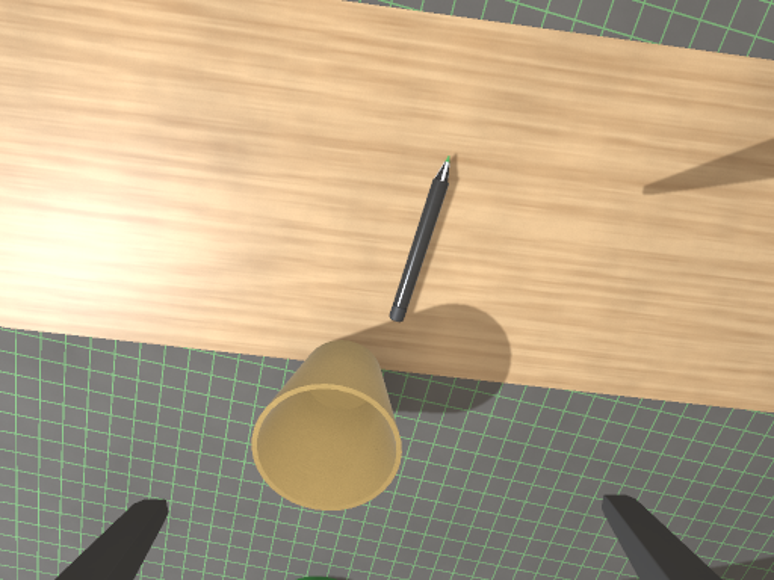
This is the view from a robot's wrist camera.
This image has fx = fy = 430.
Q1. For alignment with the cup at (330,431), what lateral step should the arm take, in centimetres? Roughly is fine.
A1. 4 cm to the left

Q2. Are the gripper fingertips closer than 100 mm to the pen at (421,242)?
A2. Nope

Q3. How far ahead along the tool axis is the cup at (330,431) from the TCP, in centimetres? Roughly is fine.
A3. Approximately 19 cm

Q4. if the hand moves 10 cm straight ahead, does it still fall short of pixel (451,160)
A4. Yep

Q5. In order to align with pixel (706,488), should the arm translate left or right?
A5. Right

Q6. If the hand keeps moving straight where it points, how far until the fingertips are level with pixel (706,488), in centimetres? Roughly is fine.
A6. Approximately 21 cm

